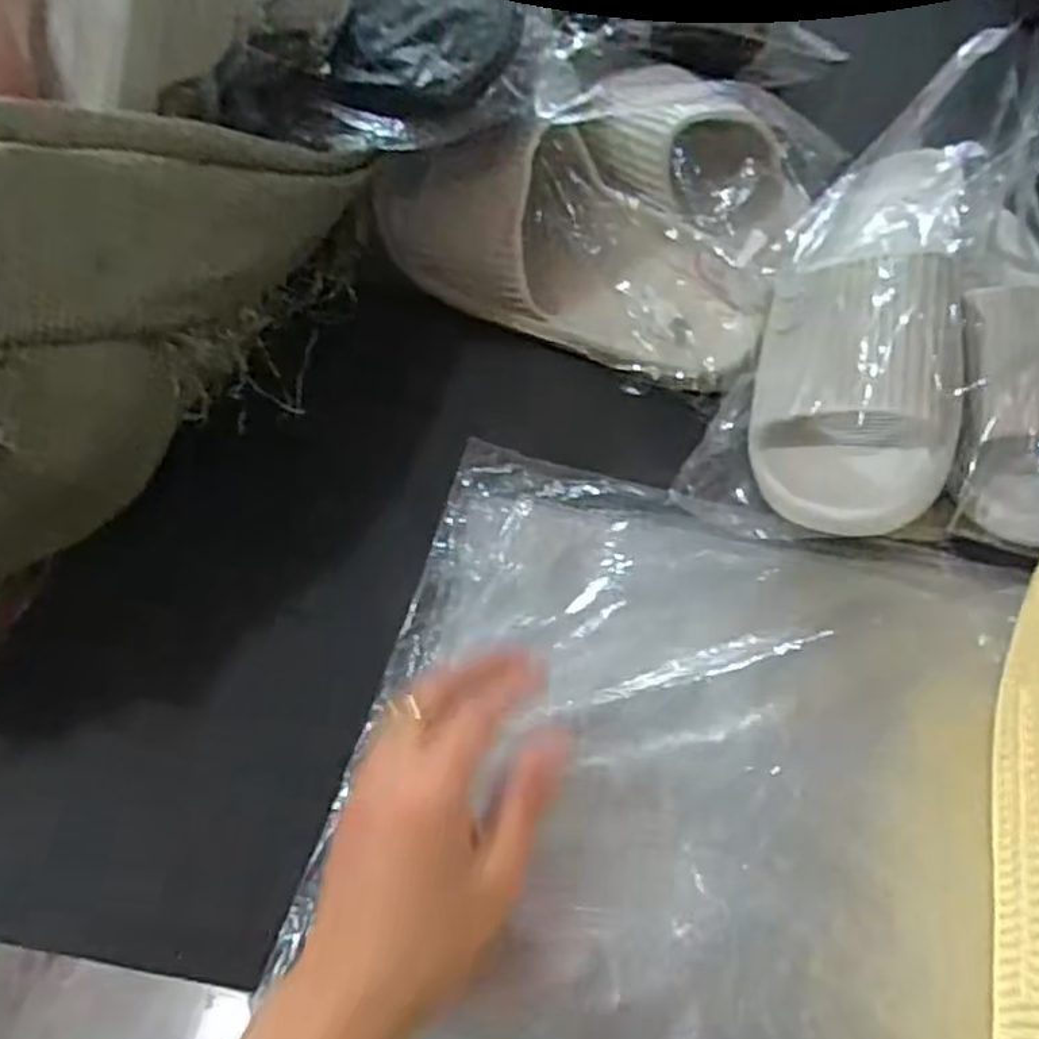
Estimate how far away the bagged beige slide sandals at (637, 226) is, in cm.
54.8
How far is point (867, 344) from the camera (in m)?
0.427
